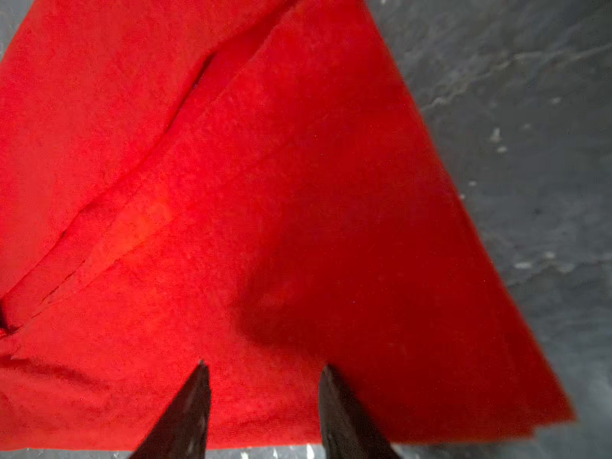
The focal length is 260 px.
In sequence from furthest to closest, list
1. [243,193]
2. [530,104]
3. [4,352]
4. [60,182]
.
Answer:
[4,352] → [60,182] → [243,193] → [530,104]

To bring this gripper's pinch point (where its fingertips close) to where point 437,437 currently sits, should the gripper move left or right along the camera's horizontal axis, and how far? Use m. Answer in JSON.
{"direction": "right", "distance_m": 0.056}

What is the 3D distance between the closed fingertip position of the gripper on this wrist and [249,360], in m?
0.016

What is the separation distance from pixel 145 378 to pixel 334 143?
150mm

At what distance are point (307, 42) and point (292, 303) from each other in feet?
0.274

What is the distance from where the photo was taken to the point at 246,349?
0.348ft

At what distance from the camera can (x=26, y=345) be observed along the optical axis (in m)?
0.179

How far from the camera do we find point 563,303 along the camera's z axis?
75 millimetres

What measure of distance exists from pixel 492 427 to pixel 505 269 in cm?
4.3

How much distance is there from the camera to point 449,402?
85 mm

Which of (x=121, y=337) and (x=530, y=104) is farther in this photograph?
(x=121, y=337)

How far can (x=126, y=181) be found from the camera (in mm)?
116

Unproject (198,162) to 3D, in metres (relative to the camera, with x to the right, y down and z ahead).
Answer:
(-0.045, -0.026, 0.101)

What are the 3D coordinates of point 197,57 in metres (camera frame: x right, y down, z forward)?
(-0.042, -0.062, 0.093)

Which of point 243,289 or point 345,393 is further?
point 243,289

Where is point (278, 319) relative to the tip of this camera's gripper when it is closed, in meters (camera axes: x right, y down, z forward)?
(0.004, -0.018, 0.006)

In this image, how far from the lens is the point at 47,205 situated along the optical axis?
140 mm

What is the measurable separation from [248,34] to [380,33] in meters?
0.044

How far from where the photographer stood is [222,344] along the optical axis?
4.33 inches

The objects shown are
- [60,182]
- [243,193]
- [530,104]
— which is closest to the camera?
[530,104]

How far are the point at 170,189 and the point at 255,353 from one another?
0.076 metres

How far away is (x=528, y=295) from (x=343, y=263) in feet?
0.155

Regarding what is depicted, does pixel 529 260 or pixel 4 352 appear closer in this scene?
pixel 529 260

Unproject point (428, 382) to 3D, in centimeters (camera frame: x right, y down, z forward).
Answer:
(3.6, 4.4, 8.6)

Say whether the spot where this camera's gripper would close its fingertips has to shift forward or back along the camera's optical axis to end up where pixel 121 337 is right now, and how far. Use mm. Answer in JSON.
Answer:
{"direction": "forward", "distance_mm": 40}

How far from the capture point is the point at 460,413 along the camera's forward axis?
8.4 centimetres

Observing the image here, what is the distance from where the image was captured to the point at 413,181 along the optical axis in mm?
80
